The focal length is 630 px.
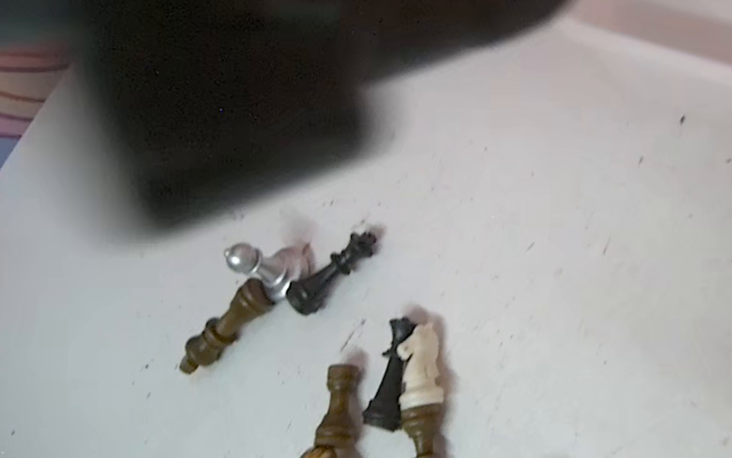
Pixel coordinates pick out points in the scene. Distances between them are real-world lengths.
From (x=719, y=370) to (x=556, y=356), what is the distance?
6.5 centimetres

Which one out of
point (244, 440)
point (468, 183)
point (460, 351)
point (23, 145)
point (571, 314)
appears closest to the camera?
point (571, 314)

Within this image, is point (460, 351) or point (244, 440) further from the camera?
point (244, 440)

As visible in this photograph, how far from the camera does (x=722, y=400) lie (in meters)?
0.21

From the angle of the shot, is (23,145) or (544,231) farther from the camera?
(23,145)

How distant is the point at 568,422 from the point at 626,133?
4.53 inches

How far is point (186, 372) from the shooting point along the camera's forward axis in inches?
14.54

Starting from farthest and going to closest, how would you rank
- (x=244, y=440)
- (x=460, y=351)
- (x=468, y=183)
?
(x=244, y=440) > (x=468, y=183) > (x=460, y=351)

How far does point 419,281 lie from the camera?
30.6 centimetres

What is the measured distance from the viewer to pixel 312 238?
358 millimetres

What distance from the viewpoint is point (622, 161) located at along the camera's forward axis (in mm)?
255

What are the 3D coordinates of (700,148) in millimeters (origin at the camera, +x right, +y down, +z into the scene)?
(136, -30, 234)

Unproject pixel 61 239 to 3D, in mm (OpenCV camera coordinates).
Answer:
(-192, 3, 503)

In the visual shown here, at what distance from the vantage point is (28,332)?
48.8 cm

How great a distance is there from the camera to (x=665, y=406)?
218 mm

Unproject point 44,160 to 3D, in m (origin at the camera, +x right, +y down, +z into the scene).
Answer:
(-0.227, -0.052, 0.559)

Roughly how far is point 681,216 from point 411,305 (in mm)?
130

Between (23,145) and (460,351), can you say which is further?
(23,145)

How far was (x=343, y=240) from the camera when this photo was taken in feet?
1.13

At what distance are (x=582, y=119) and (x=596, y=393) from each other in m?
0.11

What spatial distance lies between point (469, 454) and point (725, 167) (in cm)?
15.0

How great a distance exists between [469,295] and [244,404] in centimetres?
13.0

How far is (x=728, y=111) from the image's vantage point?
0.23 metres
